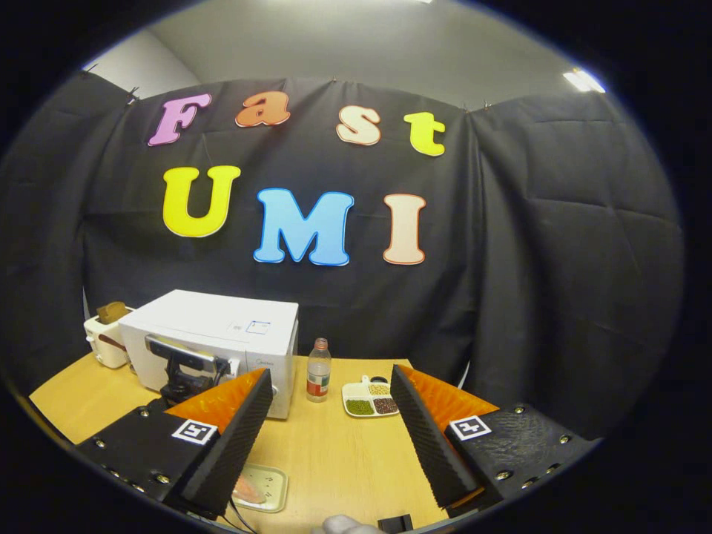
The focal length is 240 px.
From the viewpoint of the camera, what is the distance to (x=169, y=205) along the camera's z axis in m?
0.671

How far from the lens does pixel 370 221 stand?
2.813 ft

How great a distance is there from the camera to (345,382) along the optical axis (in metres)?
0.647

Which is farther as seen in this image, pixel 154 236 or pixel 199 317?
pixel 154 236

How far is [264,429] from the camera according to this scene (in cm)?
39.1

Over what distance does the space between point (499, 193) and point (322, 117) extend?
79.4 centimetres

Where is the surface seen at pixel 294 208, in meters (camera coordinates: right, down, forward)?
(-0.213, -0.239, 0.798)

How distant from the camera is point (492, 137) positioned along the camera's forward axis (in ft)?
2.643

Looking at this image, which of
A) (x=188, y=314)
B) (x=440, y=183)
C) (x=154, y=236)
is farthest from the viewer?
(x=440, y=183)

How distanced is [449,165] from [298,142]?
2.118ft

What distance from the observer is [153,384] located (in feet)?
1.150

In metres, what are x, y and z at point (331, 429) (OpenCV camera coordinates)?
(-0.045, 0.433, 0.432)

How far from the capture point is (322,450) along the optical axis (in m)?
0.358

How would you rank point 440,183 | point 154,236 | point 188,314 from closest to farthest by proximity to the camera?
1. point 188,314
2. point 154,236
3. point 440,183

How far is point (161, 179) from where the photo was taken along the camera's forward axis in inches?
25.24

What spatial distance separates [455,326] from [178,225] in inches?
46.87

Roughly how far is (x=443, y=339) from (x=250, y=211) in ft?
3.128

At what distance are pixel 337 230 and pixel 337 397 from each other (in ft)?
2.039

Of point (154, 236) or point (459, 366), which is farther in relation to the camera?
point (459, 366)

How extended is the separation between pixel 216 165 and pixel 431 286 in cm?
99.8

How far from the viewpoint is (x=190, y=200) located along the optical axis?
696 mm

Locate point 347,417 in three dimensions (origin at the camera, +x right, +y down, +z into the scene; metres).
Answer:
(-0.009, 0.428, 0.483)

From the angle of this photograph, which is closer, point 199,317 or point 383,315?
point 199,317
